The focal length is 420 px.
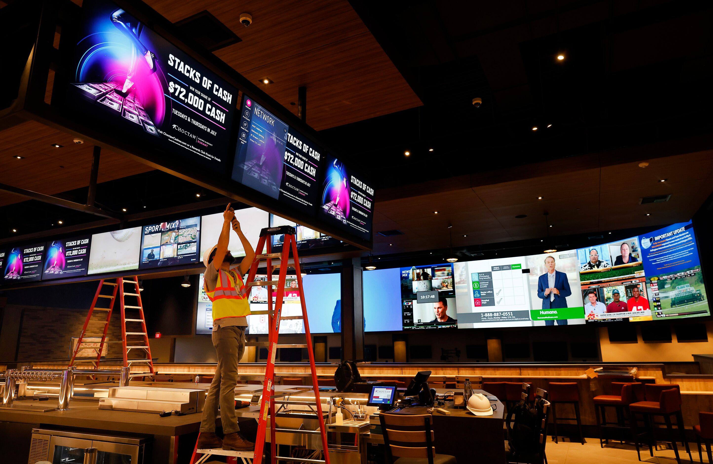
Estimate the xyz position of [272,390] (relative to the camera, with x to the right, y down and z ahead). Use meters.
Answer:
(-0.57, 1.08, 2.84)

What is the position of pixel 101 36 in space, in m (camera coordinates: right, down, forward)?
(-1.15, -0.88, 1.87)

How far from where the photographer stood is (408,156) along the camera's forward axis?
301 inches

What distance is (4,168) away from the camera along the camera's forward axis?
16.1 ft

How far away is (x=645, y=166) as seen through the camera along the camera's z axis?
564cm

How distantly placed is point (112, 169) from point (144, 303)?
9803mm

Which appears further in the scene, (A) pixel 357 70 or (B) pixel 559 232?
(B) pixel 559 232

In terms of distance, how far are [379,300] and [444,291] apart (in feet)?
6.26

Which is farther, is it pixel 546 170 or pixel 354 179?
pixel 546 170

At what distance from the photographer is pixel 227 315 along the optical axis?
8.94ft

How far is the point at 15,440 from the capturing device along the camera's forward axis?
10.6 ft

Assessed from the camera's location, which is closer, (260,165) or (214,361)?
(260,165)

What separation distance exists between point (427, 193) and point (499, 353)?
27.3 feet

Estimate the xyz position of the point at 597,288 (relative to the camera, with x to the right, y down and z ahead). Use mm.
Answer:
(5633, 1320, 9766)

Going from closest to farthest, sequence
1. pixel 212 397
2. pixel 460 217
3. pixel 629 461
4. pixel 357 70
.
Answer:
pixel 212 397 < pixel 357 70 < pixel 629 461 < pixel 460 217

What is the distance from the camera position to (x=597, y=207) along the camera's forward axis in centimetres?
747

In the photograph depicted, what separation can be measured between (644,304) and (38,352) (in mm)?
15259

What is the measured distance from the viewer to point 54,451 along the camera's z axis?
296 centimetres

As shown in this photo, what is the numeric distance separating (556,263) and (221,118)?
9.61m

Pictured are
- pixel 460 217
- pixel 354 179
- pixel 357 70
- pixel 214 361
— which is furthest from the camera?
pixel 214 361

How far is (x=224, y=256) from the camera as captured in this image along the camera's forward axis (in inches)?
113

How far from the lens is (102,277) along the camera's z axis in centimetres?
632

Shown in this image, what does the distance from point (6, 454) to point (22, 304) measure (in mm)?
10079
